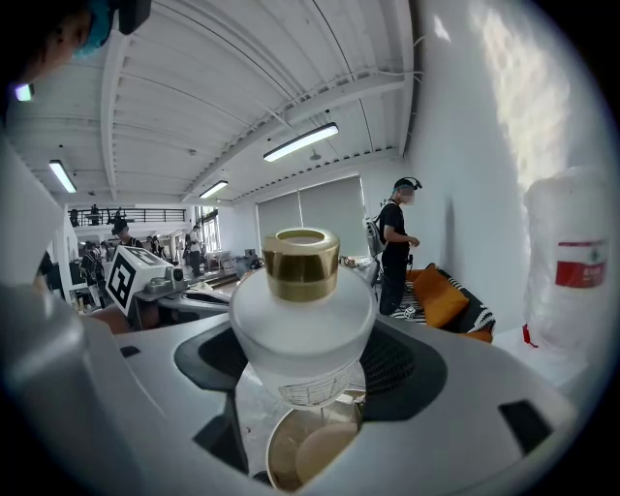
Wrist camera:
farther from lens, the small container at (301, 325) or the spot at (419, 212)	spot at (419, 212)
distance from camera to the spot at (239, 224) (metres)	4.80
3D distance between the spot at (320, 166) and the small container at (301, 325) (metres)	3.81
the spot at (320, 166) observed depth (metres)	3.35
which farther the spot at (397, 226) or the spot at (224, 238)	spot at (224, 238)
